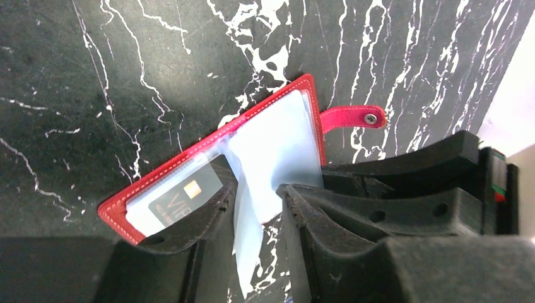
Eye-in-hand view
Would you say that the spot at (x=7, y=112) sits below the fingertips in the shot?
No.

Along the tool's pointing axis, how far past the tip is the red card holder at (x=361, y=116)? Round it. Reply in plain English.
Still 8 centimeters.

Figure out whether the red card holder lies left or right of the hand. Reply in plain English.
Pretty sure it's right.

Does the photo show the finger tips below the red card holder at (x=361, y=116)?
Yes.

